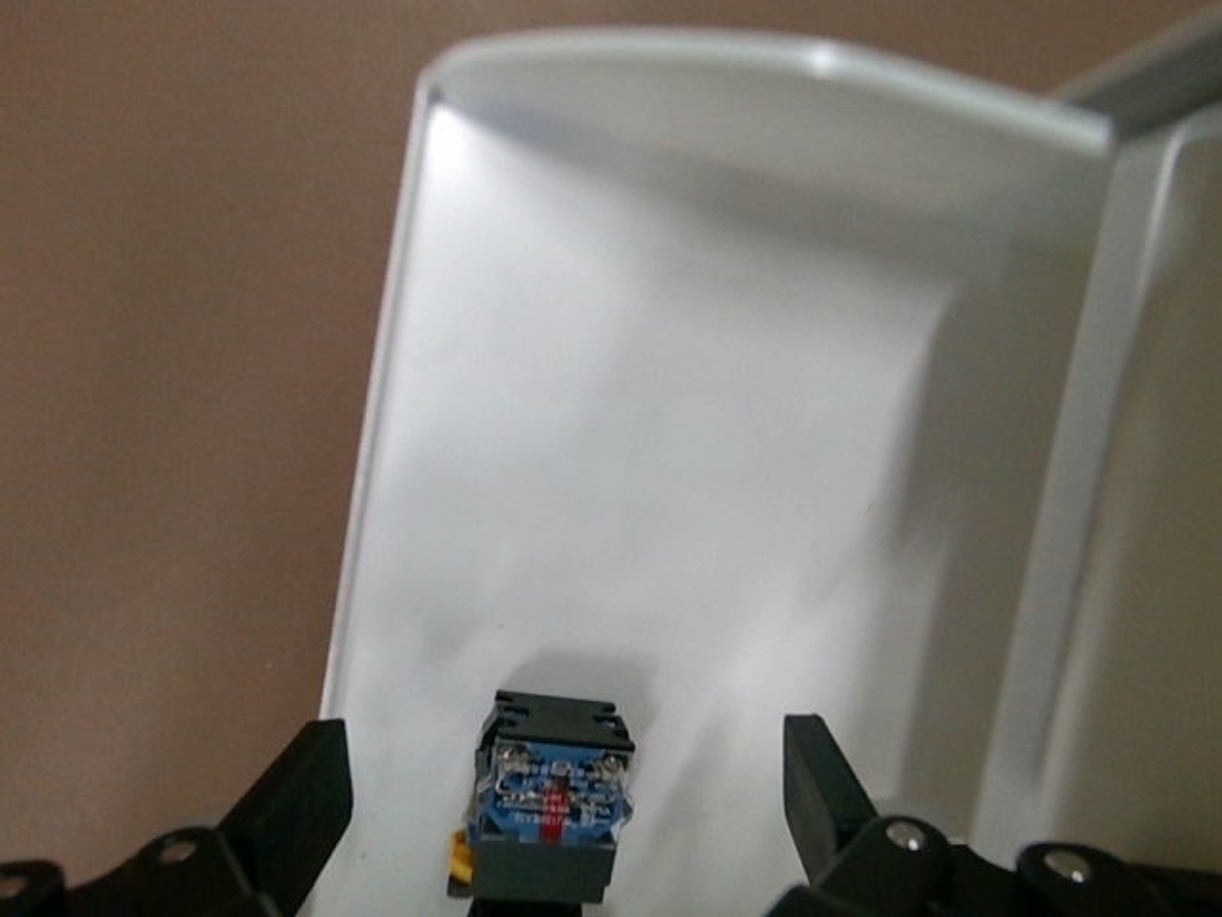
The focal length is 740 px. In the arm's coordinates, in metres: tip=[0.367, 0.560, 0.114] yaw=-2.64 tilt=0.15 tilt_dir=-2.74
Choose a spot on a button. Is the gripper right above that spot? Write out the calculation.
Button: pixel (552, 803)
Where the gripper would land: (554, 664)
Error right in the picture ≈ -0.003 m
Error up in the picture ≈ -0.020 m
Picture right, in the arm's axes = (cos(yaw), sin(yaw)) = (cos(-2.64), sin(-2.64)) = (-0.877, -0.481)
Picture up, in the arm's axes = (-sin(yaw), cos(yaw)) = (0.481, -0.877)
Move = error right × picture right + error up × picture up = -0.003 × (-0.877, -0.481) + (-0.020) × (0.481, -0.877) = (-0.007, 0.019) m
Goal = tip + move = (0.367, 0.560) + (-0.007, 0.019) = (0.360, 0.579) m
Distance to move = √((-0.007)² + 0.019²) = 0.02025 m
Lined up (within 0.02 m)? 0.02025 ≥ 0.02, so no
